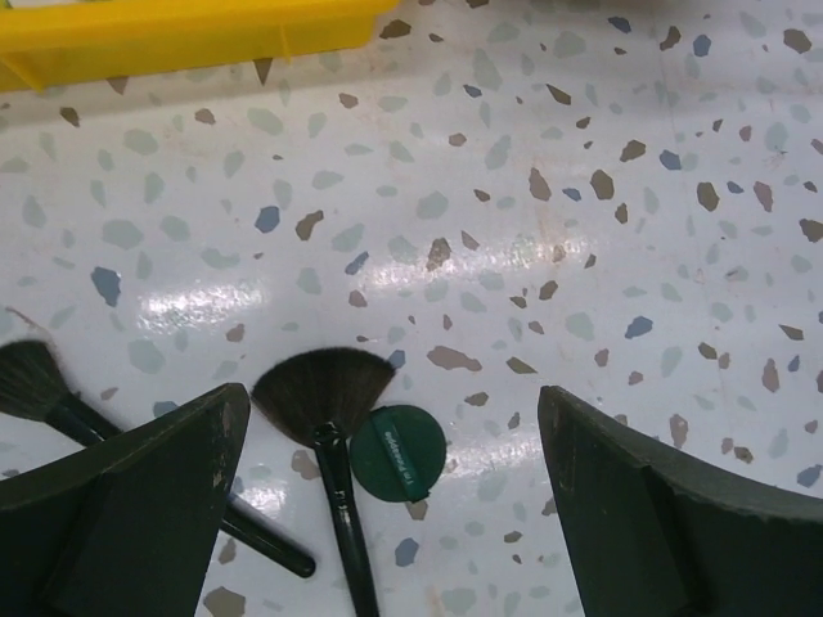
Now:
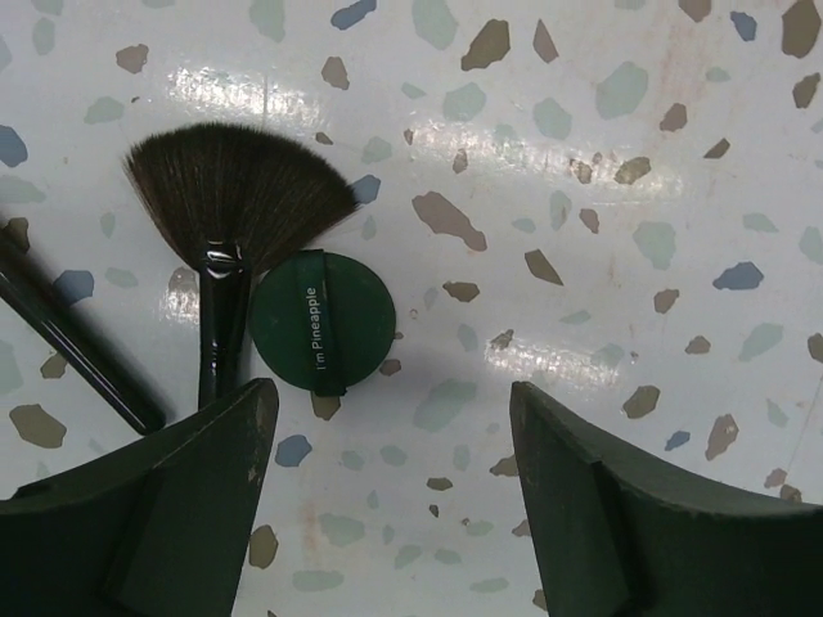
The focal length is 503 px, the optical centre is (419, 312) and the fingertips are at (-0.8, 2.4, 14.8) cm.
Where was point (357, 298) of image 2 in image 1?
[416, 428]
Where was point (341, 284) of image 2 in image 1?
[404, 423]
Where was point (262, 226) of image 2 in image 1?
[345, 405]
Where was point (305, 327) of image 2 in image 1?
[390, 459]
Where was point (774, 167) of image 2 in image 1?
[626, 259]
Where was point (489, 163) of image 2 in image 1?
[464, 317]
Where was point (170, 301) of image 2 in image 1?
[296, 476]
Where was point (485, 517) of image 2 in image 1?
[553, 550]
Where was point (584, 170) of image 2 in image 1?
[520, 300]
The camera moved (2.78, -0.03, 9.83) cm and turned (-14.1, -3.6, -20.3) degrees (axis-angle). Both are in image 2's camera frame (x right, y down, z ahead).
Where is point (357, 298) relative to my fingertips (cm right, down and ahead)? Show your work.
Match in image 1: (416, 428)
Lens distortion: small
With the camera's turn undone = (416, 428) rotated by (14.1, 3.6, 20.3) degrees = (429, 302)
Parallax in x = 429 - 357 = 72 px
Pixels from centre = 429 - 419 = 10 px
Depth = (focal length * move right - pixels from centre * move ahead) / parallax = (503 * 2.78 - 10 * 9.83) / 72 = (1398.34 - 98.3) / 72 = 1300.04 / 72 = 18.1 cm
Right of the camera = (x - centre x) * depth / focal length = (357 - 419) * 18.1 / 503 = -2.2 cm
Down from the camera = (y - centre y) * depth / focal length = (298 - 312) * 18.1 / 503 = -0.5 cm
From the fingertips = (right, down, depth) - fingertips = (-2.2, -0.5, 18.1) - (-0.8, 2.4, 14.8) = (-1.4, -2.9, 3.3) cm
Between the fingers? no
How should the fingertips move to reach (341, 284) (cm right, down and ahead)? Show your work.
Match in image 1: (404, 423)
Lens distortion: small
With the camera's turn undone = (404, 423) rotated by (14.1, 3.6, 20.3) degrees = (420, 294)
Parallax in x = 420 - 341 = 79 px
Pixels from centre = 420 - 419 = 1 px
Depth = (focal length * move right - pixels from centre * move ahead) / parallax = (503 * 2.78 - 1 * 9.83) / 79 = (1398.34 - 9.83) / 79 = 1388.51 / 79 = 17.6 cm
Right of the camera = (x - centre x) * depth / focal length = (341 - 419) * 17.6 / 503 = -2.7 cm
Down from the camera = (y - centre y) * depth / focal length = (284 - 312) * 17.6 / 503 = -1.0 cm
From the fingertips = (right, down, depth) - fingertips = (-2.7, -1.0, 17.6) - (-0.8, 2.4, 14.8) = (-1.9, -3.4, 2.8) cm
Between the fingers? no
